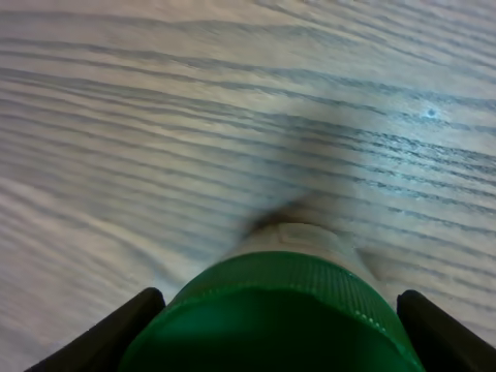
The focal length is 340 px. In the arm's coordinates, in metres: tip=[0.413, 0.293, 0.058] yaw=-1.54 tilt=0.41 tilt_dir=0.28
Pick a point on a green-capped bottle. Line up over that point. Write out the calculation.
Green-capped bottle: pixel (278, 304)
Going straight down, the gripper lands at: (283, 307)
Offset right in the image ≈ 0.002 m
Offset up in the image ≈ 0.013 m
Image right, in the arm's axes = (cos(yaw), sin(yaw)) = (cos(-1.54), sin(-1.54)) = (0.031, -1.000)
Image up, in the arm's axes = (-sin(yaw), cos(yaw)) = (1.000, 0.031)
Move = offset right × image right + offset up × image up = 0.002 × (0.031, -1.000) + 0.013 × (1.000, 0.031) = (0.013, -0.002) m
New position = tip + move = (0.413, 0.293) + (0.013, -0.002) = (0.426, 0.291) m
Length of the move = √(0.013² + (-0.002)²) = 0.013 m
Lined up already (within 0.02 m)? 0.013 < 0.02, so yes
